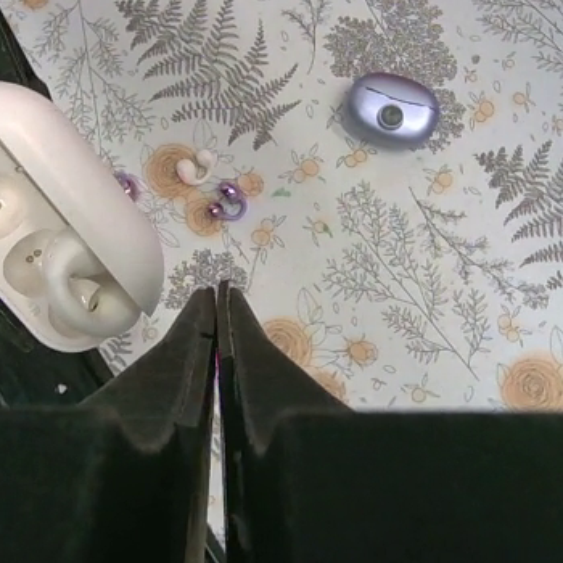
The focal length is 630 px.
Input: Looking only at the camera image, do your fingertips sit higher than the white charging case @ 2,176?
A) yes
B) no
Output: B
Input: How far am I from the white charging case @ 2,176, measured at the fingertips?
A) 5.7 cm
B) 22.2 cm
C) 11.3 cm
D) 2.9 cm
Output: A
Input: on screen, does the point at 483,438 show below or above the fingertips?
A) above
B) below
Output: B
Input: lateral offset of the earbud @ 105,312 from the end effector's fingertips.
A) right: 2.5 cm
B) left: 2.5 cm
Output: B
